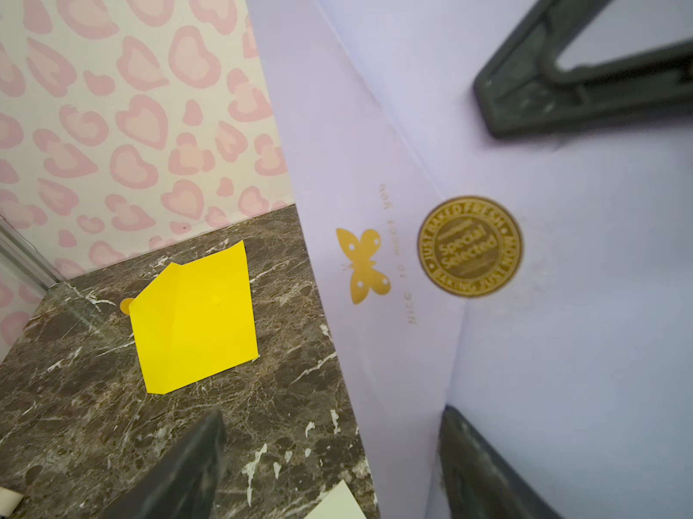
**Question:** How far is the spot at pixel column 261, row 418 from where the picture was taken in cm?
**Answer:** 28.5

**Question:** Does the spot at pixel column 248, row 107 lie farther from the camera than the spot at pixel column 199, row 486? (Y/N)
**Answer:** Y.

**Question:** Camera distance of the spot at pixel column 254, row 450 in cm?
**Answer:** 26.5

**Question:** Estimate, in the real 3D scene, the distance from the spot at pixel column 199, row 486 to the spot at pixel column 577, row 214. In cm, please.
**Answer:** 11.0

